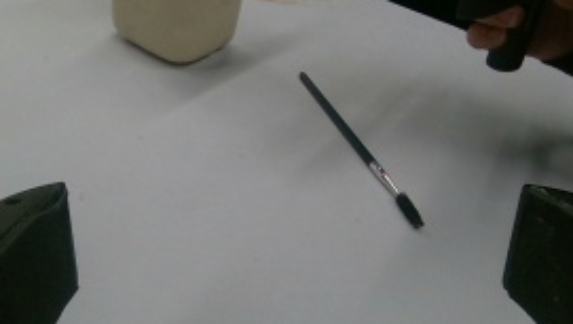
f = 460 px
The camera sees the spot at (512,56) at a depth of 0.34 m.
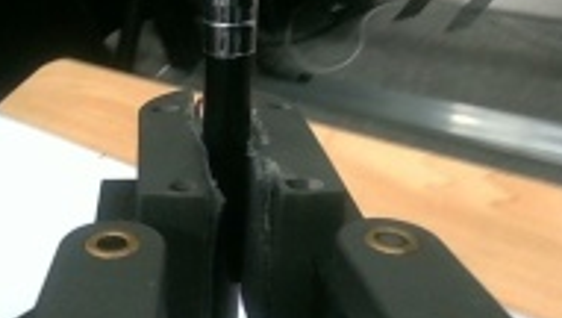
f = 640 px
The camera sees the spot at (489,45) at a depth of 1.50 m.
